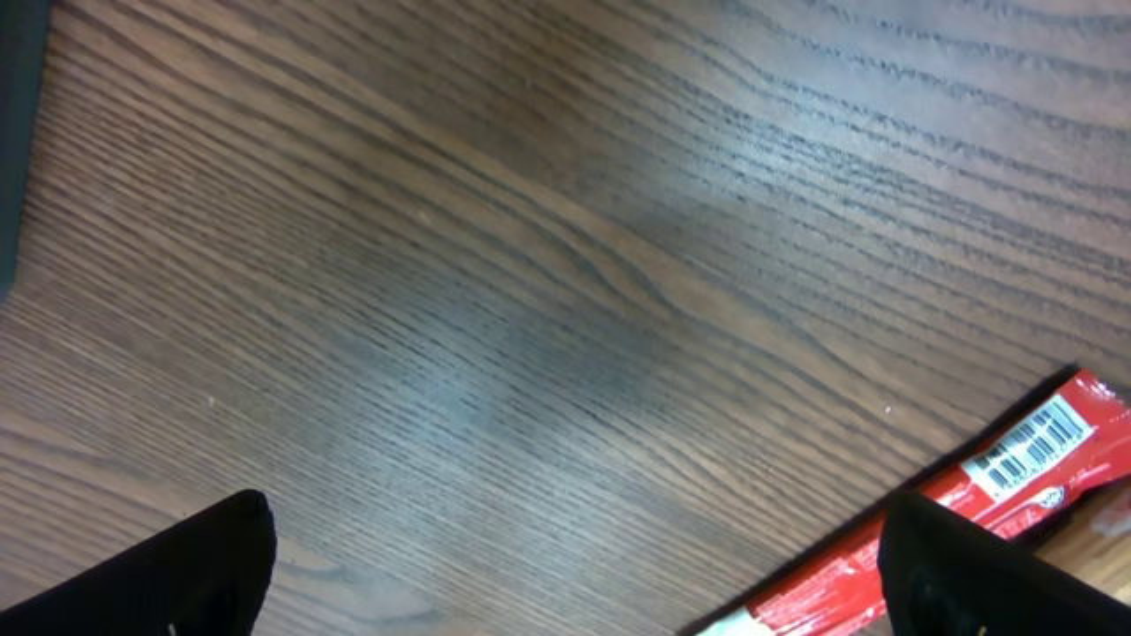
Grasp planning: width of the white printed label at <1038, 442>, in centimeters? Answer in a sentence.
Answer:
The real width of the white printed label at <1038, 442> is roughly 1.5 centimeters.
Okay, and how long is the white printed label at <1038, 442>, in centimeters? Answer in a sentence.
Answer:
The estimate for the length of the white printed label at <1038, 442> is 3.3 centimeters.
